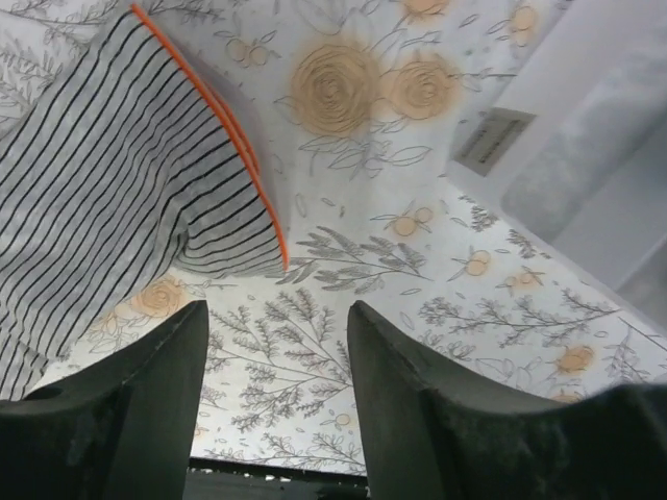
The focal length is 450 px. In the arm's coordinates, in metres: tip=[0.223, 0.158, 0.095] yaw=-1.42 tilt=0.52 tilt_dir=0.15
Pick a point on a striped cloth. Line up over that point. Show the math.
Striped cloth: pixel (109, 193)
Spot straight below the gripper: (278, 232)
Error right in the picture ≈ -0.084 m
Error up in the picture ≈ 0.020 m
Picture right, in the arm's axes = (cos(yaw), sin(yaw)) = (cos(-1.42), sin(-1.42)) = (0.150, -0.989)
Picture up, in the arm's axes = (-sin(yaw), cos(yaw)) = (0.989, 0.150)
Move = error right × picture right + error up × picture up = -0.084 × (0.150, -0.989) + 0.020 × (0.989, 0.150) = (0.007, 0.086) m
Target = tip + move = (0.223, 0.158) + (0.007, 0.086) = (0.230, 0.244) m
Length of the move = √(0.007² + 0.086²) = 0.086 m
Lined up already (within 0.02 m)? 0.086 ≥ 0.02, so no
